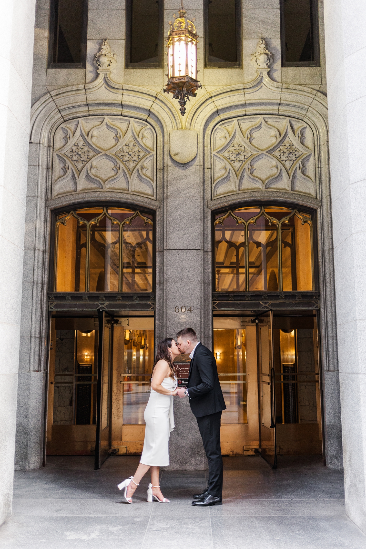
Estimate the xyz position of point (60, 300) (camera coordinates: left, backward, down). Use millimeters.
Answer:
(2241, -9156, 486)

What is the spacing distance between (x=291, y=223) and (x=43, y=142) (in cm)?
497

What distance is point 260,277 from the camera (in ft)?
30.7

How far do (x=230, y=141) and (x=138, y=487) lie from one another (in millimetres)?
6298

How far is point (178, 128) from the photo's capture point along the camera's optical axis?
9367 millimetres

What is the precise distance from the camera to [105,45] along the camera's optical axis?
9547 mm

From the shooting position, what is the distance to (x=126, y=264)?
9398mm

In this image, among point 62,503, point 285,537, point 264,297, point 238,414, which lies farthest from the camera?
point 238,414

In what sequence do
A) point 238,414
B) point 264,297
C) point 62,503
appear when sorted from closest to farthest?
point 62,503 → point 264,297 → point 238,414

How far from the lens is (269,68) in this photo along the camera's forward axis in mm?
9578

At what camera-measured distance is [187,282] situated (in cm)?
884

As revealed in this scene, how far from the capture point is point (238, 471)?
8.26 m

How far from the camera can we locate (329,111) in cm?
620

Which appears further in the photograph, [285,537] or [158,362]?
[158,362]

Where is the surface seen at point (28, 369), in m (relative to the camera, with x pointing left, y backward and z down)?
(2.69, -8.72, 1.67)

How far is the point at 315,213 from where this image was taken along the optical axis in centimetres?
941

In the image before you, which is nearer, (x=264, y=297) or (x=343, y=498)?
(x=343, y=498)

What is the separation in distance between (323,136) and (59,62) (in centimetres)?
539

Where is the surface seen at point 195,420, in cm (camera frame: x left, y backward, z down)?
(-22, -855, 250)

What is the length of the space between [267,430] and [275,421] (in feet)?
2.60

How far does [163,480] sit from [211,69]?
739 centimetres

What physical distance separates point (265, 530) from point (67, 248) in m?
6.19
